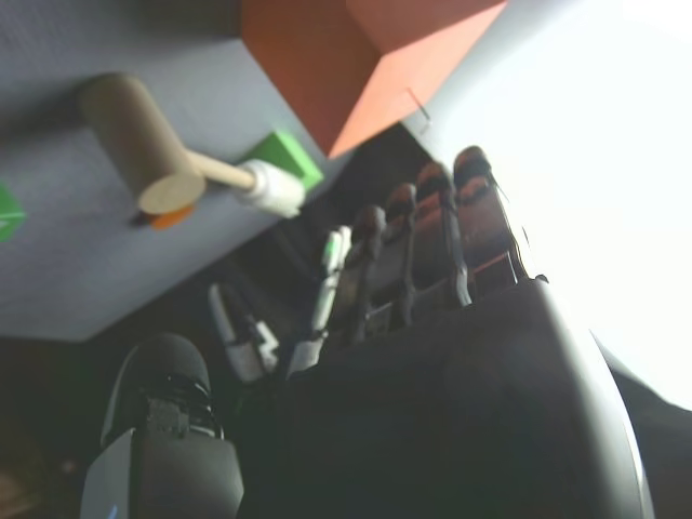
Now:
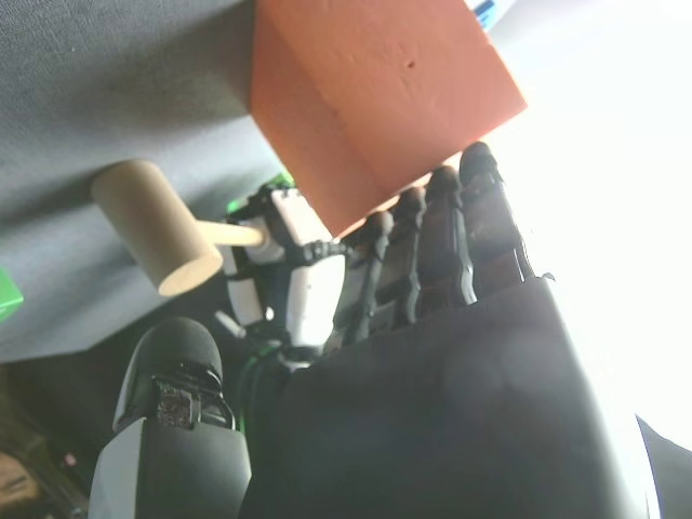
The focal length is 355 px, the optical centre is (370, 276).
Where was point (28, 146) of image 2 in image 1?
[29, 27]
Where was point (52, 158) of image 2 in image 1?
[51, 49]
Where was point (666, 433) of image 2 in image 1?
[674, 397]
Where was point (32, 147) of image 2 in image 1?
[33, 30]
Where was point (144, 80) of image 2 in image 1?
out of view
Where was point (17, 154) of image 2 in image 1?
[19, 34]
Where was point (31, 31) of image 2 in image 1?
out of view
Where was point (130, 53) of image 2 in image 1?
out of view
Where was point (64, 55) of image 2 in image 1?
out of view
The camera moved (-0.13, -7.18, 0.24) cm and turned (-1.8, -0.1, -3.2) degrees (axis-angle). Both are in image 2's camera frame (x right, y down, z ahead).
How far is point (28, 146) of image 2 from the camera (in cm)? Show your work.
Same point in image 1: (29, 27)
Lens distortion: too large to triangulate
Depth ≈ 15.1 cm
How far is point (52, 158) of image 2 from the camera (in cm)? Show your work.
Same point in image 1: (51, 49)
Lens distortion: too large to triangulate
Depth ≈ 16.7 cm
